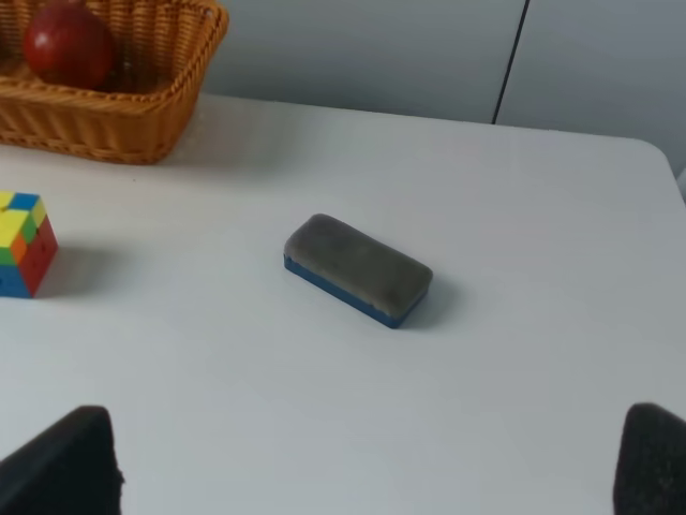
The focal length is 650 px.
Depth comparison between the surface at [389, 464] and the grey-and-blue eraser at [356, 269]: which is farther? The grey-and-blue eraser at [356, 269]
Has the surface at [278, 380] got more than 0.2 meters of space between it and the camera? Yes
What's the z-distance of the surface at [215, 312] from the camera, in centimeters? 48.1 centimeters
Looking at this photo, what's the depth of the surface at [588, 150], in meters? 0.653 meters
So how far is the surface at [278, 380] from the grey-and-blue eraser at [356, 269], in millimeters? 99 millimeters
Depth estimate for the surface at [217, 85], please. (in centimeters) 77.9 centimeters
